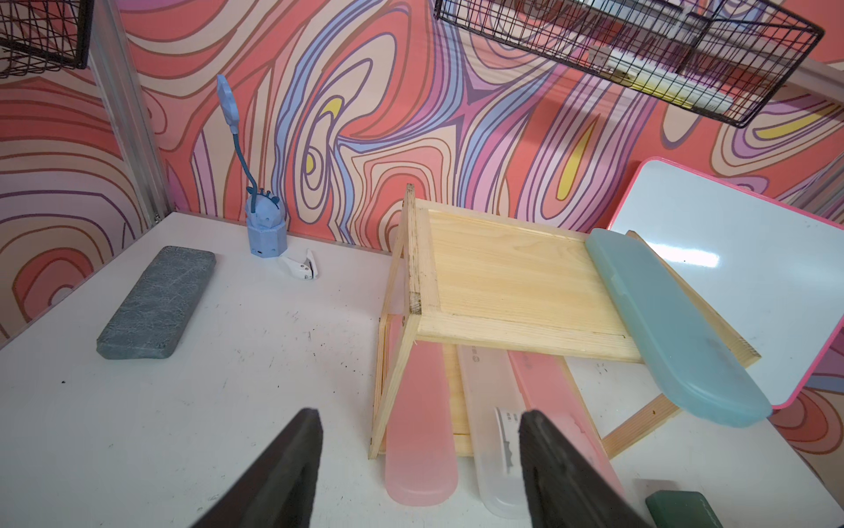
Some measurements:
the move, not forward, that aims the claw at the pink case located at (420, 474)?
4 mm left and 228 mm down in the end effector's frame.
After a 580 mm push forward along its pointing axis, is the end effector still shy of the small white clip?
no
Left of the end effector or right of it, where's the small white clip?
Left, that's it.
